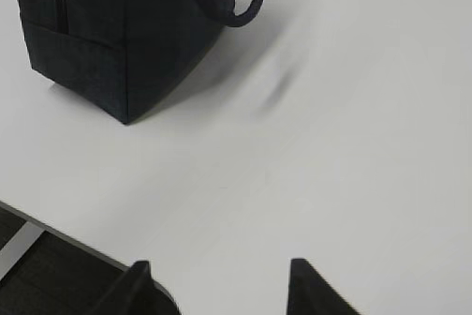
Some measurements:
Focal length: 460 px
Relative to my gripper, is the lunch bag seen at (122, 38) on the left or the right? left
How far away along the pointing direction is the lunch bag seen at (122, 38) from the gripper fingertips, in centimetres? 30.1
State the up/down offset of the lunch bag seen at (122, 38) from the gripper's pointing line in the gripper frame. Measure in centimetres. up by 3.3
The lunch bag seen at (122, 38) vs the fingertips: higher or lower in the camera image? higher
